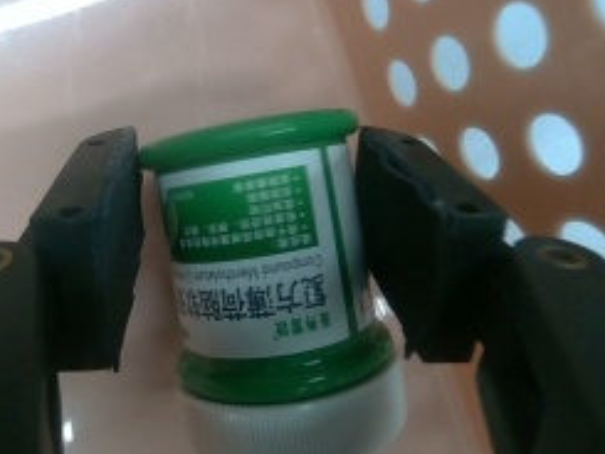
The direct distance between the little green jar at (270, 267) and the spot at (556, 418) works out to 4.1 cm.
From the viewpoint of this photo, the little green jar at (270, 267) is 8.1 cm away.
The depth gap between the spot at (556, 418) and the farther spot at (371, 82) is 5.7 cm.
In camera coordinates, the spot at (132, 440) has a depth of 11.7 cm.
